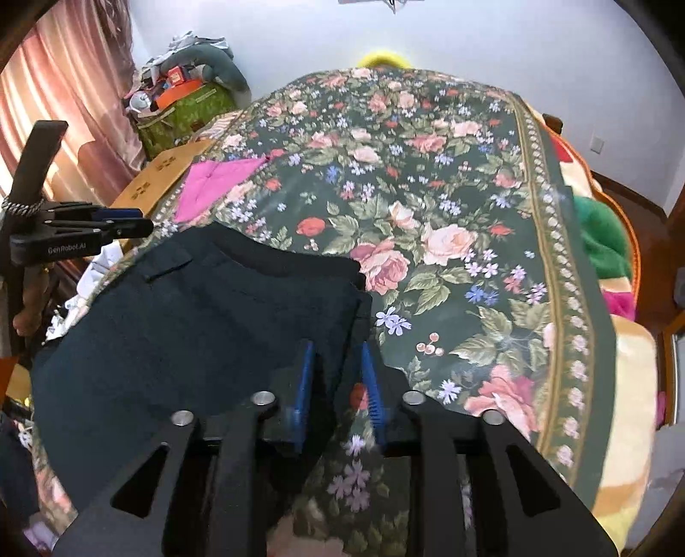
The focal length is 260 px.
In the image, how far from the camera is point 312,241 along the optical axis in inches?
9.99

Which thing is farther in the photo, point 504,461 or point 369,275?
point 369,275

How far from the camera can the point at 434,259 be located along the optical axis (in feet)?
0.747

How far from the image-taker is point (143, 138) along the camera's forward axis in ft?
4.077

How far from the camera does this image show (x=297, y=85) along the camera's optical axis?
56.7cm

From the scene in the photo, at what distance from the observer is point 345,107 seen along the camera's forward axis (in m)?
0.498

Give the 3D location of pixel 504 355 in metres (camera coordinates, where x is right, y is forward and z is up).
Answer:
(0.111, 0.145, -0.046)

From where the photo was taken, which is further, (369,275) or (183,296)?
(369,275)

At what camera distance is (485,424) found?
61mm

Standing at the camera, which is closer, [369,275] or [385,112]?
[369,275]

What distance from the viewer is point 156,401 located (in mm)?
123

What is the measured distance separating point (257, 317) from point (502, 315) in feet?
0.554

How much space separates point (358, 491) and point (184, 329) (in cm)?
14.9

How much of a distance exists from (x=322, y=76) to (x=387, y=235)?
608 mm

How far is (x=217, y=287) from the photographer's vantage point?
17.8cm

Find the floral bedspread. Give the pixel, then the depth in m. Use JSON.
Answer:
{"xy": [449, 179], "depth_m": 0.307}

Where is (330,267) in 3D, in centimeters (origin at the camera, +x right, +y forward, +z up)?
(-0.4, 18.3, 1.2)

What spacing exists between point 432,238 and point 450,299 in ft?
0.255

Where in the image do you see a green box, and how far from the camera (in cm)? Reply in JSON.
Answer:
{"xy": [184, 111], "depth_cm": 106.5}
